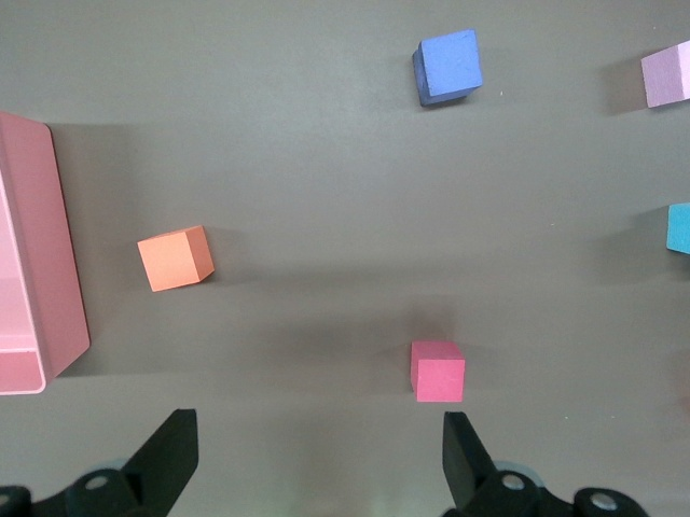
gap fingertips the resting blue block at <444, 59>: 41.2 centimeters
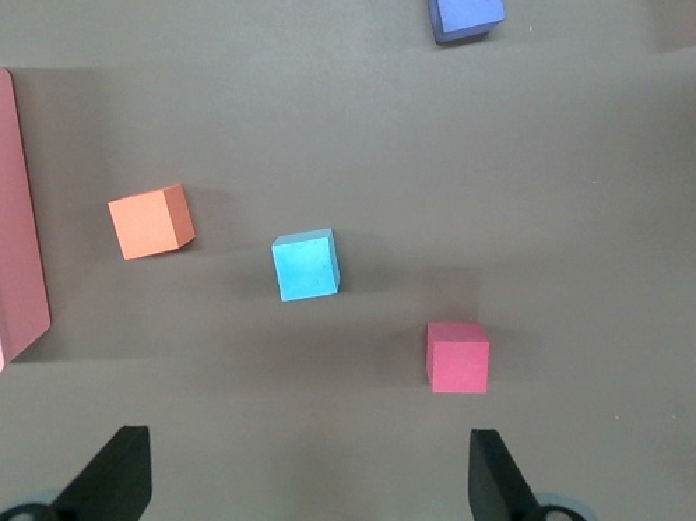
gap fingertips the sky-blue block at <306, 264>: 38.7 centimeters
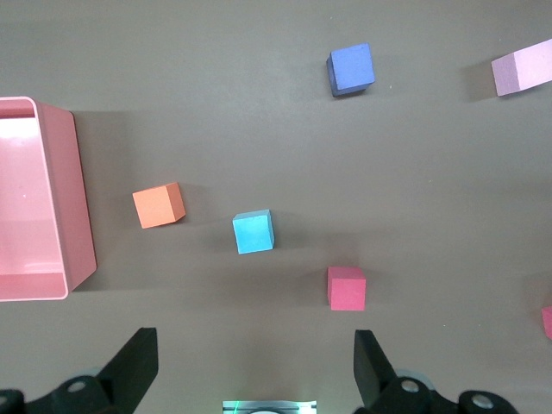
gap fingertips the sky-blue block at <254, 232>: 39.1 centimeters
